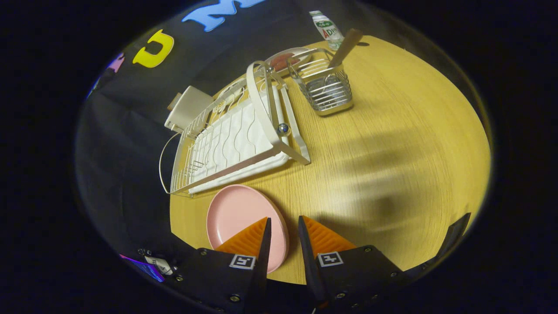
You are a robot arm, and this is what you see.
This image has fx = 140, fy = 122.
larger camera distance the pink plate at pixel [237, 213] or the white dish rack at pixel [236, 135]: the white dish rack
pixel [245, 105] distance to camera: 0.36 m
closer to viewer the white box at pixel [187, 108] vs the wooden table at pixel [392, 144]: the wooden table
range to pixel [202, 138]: 0.44 m
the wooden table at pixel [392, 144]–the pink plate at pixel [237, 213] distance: 0.28 m
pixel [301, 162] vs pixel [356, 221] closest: pixel [356, 221]
